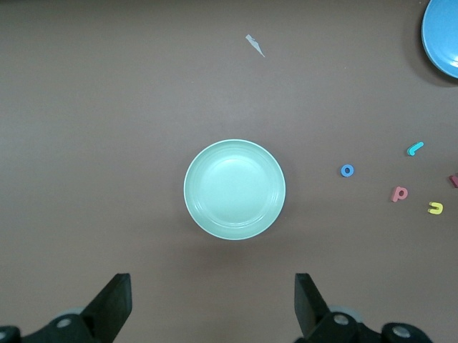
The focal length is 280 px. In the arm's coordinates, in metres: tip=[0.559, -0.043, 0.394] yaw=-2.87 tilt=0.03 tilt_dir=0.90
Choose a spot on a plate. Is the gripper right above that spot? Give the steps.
Plate: pixel (234, 180)
Spot straight below the gripper: (231, 184)
Offset right in the picture: about 0.005 m
Offset up in the picture: about 0.008 m
Picture right, in the arm's axes = (cos(yaw), sin(yaw)) = (cos(-2.87), sin(-2.87)) = (-0.963, -0.268)
Picture up, in the arm's axes = (-sin(yaw), cos(yaw)) = (0.268, -0.963)
Move = offset right * picture right + offset up * picture up = 0.005 * (-0.963, -0.268) + 0.008 * (0.268, -0.963) = (-0.003, -0.009) m
Target = tip + move = (0.559, -0.043) + (-0.003, -0.009) = (0.556, -0.052) m
Distance to move = sqrt((-0.003)^2 + (-0.009)^2) = 0.009 m
Lined up (within 0.02 m)? 0.009 < 0.02, so yes
